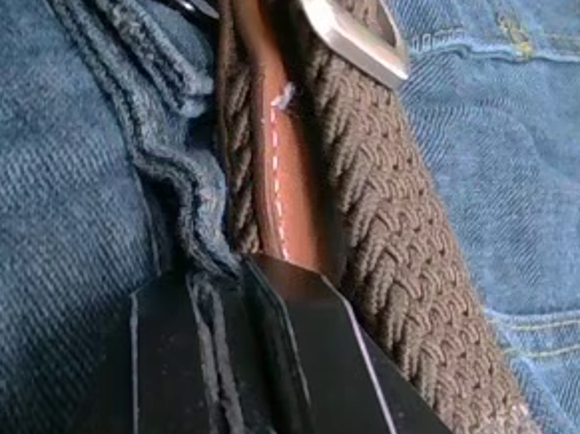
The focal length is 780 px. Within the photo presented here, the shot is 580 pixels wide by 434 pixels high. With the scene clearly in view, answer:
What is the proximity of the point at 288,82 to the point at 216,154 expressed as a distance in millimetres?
13

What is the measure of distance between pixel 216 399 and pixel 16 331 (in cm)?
2.8

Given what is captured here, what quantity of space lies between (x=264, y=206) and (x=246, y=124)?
1.2 centimetres

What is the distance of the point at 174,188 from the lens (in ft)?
0.338

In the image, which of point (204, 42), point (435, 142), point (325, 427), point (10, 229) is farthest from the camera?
point (435, 142)

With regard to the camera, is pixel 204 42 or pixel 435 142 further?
pixel 435 142

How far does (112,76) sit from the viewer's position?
0.345 feet

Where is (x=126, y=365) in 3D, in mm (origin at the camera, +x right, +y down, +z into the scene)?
(-14, 13, 68)

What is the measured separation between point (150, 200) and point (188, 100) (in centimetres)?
1.5

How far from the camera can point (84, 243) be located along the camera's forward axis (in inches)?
3.67

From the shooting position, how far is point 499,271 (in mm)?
155

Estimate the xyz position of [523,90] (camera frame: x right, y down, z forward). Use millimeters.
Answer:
(54, -30, 199)

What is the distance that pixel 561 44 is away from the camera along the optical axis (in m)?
0.230

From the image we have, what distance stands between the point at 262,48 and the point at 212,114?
1.2cm

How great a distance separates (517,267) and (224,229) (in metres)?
0.082

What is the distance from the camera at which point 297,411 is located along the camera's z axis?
0.214ft

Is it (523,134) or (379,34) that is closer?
(379,34)

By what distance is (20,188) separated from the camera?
90mm

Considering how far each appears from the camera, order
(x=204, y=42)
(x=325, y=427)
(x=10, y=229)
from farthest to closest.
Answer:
(x=204, y=42) → (x=10, y=229) → (x=325, y=427)

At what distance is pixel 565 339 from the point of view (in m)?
0.159

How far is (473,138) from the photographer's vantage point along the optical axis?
16.9 cm

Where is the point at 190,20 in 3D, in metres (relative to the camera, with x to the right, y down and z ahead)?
(-0.015, -0.029, 0.115)

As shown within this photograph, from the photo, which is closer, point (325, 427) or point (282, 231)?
point (325, 427)
